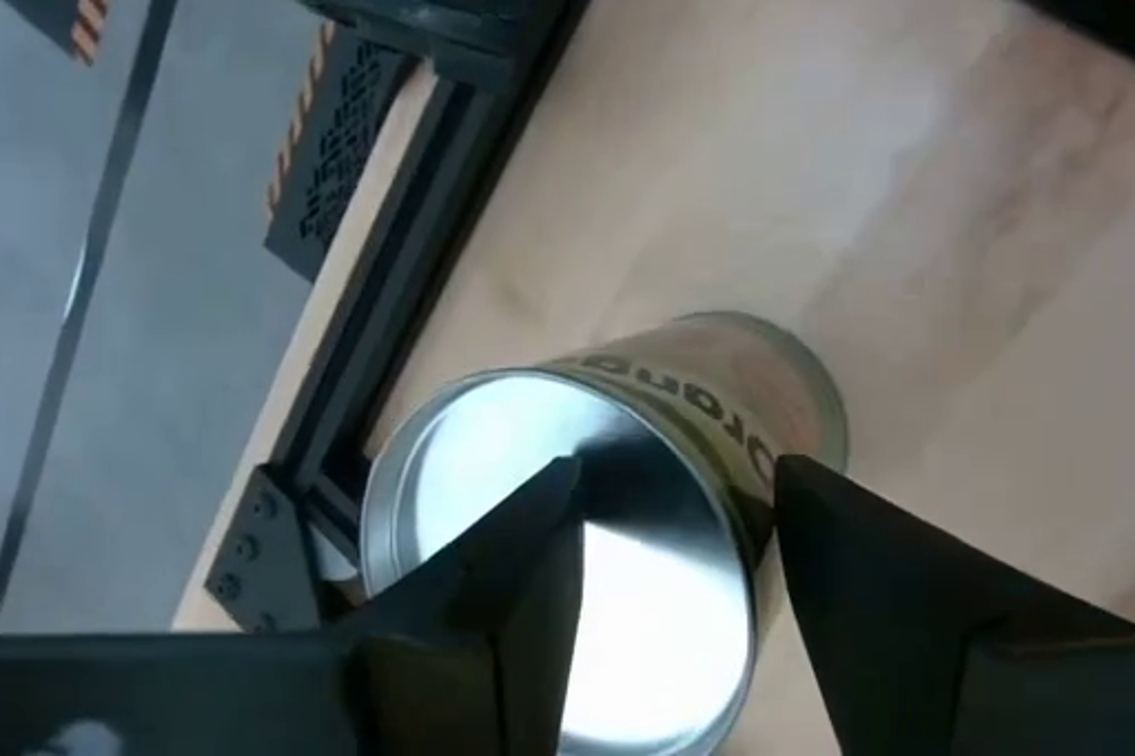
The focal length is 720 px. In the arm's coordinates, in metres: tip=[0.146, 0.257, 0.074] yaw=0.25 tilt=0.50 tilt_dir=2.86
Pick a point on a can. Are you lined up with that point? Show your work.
Can: pixel (701, 397)
Spot straight below the gripper: (679, 490)
Offset right in the picture ≈ 0.000 m
Offset up in the picture ≈ 0.013 m
Picture right, in the arm's axes = (cos(yaw), sin(yaw)) = (cos(0.25), sin(0.25)) = (0.969, 0.247)
Picture up, in the arm's axes = (-sin(yaw), cos(yaw)) = (-0.247, 0.969)
Move = offset right × picture right + offset up × picture up = 0.000 × (0.969, 0.247) + 0.013 × (-0.247, 0.969) = (-0.003, 0.013) m
New position = tip + move = (0.146, 0.257) + (-0.003, 0.013) = (0.143, 0.270) m
Distance to move = √((-0.003)² + 0.013²) = 0.013 m
Lined up (within 0.02 m)? 0.013 < 0.02, so yes
